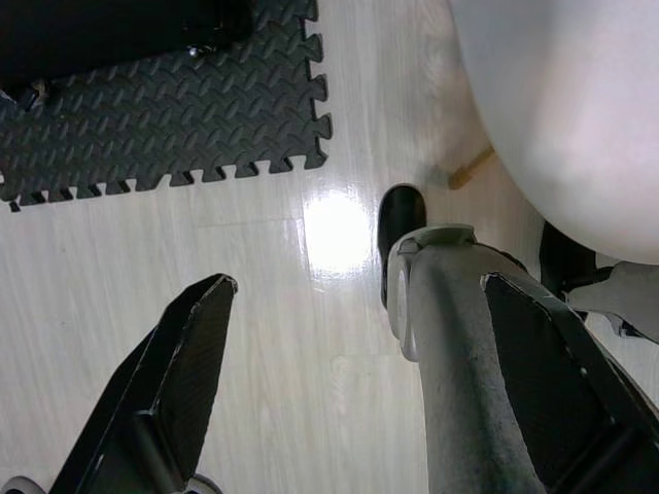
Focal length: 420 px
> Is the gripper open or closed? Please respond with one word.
Open
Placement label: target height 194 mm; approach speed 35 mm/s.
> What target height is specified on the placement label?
The specified target height is 194 mm.
> Please tell me whether the spot at pixel <249, 289> or the spot at pixel <405, 201> is farther from the camera.
the spot at pixel <249, 289>
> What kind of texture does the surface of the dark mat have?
A raised, alternating tread pattern
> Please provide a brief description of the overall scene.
The view looks down on a pale, wood-look floor with a bright reflection near the middle. A dark mat with interlocking edges lies at the upper left, and a large, smooth, whitish rounded object occupies the upper right. Two black gripper fingers are visible in the lower part of the view, with a grey, tube-like object beside the right one.
